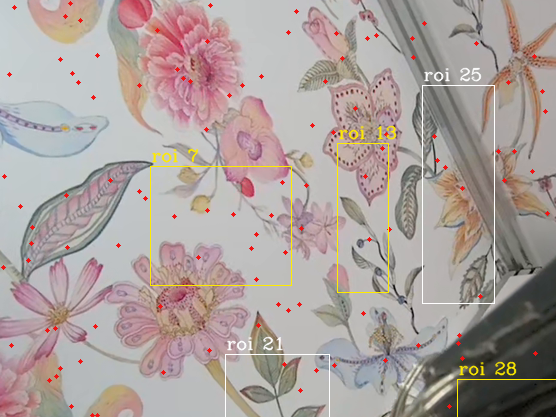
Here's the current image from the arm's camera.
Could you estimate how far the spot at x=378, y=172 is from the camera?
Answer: 83.3 centimeters
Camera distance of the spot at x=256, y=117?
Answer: 74.8 centimeters
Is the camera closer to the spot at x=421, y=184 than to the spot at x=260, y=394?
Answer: No
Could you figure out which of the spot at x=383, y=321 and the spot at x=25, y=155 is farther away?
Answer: The spot at x=383, y=321
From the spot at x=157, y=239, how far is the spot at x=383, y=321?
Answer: 32.8 centimeters
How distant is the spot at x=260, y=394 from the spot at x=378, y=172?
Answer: 33.8 centimeters
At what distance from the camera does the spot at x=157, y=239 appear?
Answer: 66.4 centimeters
